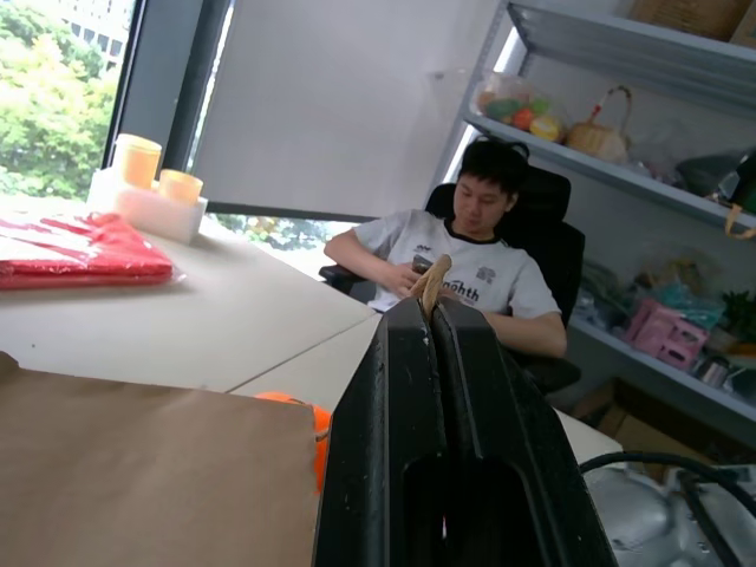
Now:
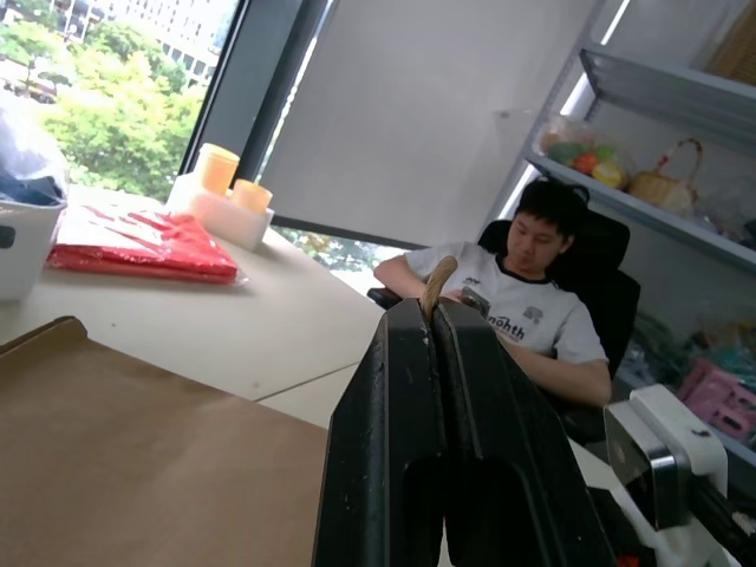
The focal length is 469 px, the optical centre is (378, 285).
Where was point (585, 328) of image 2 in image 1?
[536, 283]
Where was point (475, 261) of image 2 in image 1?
[424, 228]
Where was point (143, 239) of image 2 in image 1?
[60, 246]
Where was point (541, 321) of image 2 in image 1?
[494, 281]
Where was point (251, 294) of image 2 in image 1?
[190, 291]
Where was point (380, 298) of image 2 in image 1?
[332, 275]
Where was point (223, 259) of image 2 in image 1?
[156, 257]
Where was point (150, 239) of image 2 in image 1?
[69, 245]
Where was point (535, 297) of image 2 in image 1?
[486, 257]
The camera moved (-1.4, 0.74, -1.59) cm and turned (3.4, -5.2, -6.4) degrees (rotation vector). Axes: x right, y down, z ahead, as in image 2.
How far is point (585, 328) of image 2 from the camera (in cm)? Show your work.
Same point in image 1: (536, 283)
Lens distortion: small
With the camera's turn undone = (536, 283) rotated by (-3.4, 5.2, 6.4) degrees = (583, 332)
Disparity in y = 332 - 328 = 4 px, too small to triangulate
Depth by eye ~ 116.6 cm
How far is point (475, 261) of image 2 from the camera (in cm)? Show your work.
Same point in image 1: (424, 228)
Lens distortion: small
With the camera's turn undone = (424, 228) rotated by (-3.4, 5.2, 6.4) degrees = (472, 263)
Disparity in x = 472 - 475 = -3 px, too small to triangulate
Depth by eye ~ 124.8 cm
